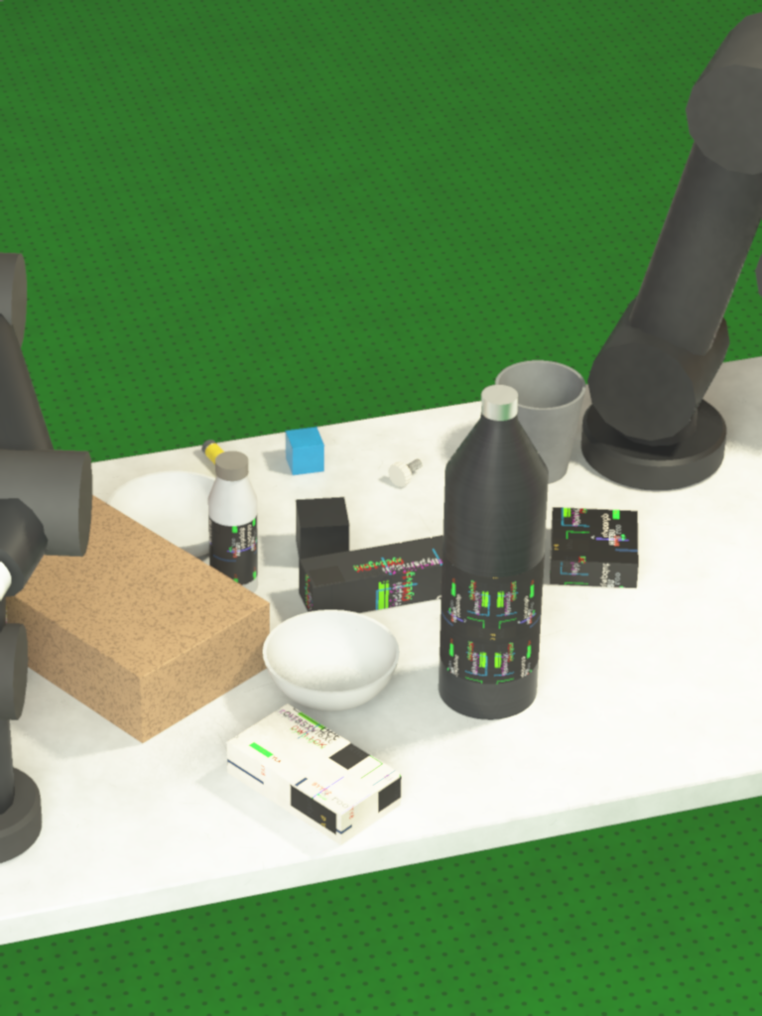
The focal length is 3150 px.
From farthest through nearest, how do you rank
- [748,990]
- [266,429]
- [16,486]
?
[266,429] → [748,990] → [16,486]

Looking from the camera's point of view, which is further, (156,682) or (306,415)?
(306,415)

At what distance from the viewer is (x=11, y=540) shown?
88.79 inches

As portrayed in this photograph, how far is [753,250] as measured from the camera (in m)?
4.686

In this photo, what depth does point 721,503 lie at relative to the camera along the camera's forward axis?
3.033 metres

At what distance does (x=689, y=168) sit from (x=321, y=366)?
1.566 m

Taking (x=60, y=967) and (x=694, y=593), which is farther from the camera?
(x=60, y=967)

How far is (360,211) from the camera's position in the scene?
187.60 inches

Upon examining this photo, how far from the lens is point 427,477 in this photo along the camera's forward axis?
3062 millimetres

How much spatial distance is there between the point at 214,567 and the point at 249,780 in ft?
0.909

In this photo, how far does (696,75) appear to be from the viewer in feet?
16.871

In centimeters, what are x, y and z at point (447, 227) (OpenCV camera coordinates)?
(10.0, -42.0, 472.9)

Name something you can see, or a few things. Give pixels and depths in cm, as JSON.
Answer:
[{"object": "bolt", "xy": [403, 471], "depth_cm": 303.3}, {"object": "bowl", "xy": [330, 659], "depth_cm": 281.3}]

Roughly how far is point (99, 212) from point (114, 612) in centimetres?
207.4

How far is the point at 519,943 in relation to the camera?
11.342ft

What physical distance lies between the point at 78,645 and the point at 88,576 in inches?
3.53

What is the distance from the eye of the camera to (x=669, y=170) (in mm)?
4883

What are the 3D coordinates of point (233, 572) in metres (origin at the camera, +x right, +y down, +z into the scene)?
(-0.135, 0.059, 2.879)
